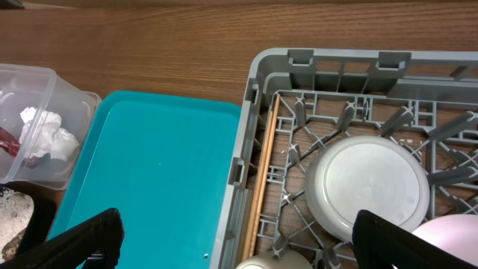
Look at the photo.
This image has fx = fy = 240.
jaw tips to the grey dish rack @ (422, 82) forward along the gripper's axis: 19.9 centimetres
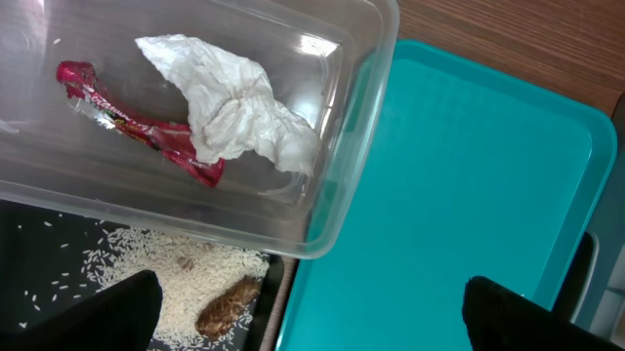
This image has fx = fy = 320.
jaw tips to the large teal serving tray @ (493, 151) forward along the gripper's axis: 24.7 centimetres
